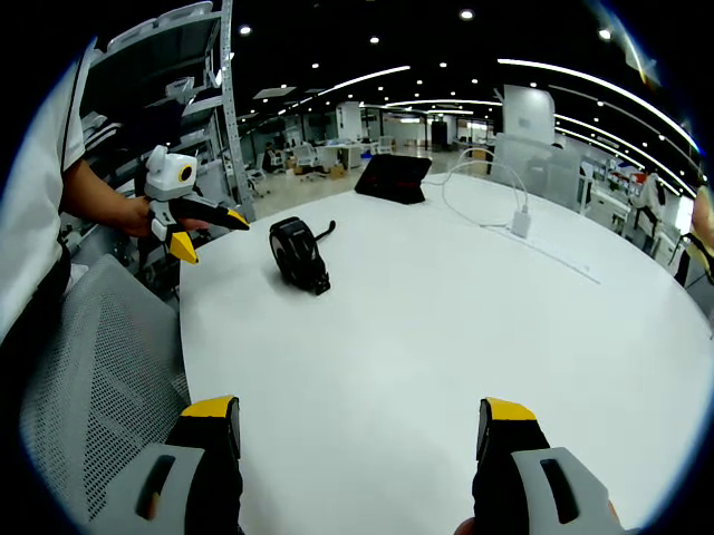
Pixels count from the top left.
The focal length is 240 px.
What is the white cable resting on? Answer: The white table
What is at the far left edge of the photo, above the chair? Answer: It is a person in a white top, holding a gripper with yellow tips.
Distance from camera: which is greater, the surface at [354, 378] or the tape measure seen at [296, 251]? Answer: tape measure seen at [296, 251]
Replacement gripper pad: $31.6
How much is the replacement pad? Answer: $31.6
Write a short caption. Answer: A gripper hovers over a white table in a large open office as a person holds another gripper nearby.
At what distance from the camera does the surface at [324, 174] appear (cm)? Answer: 411.2
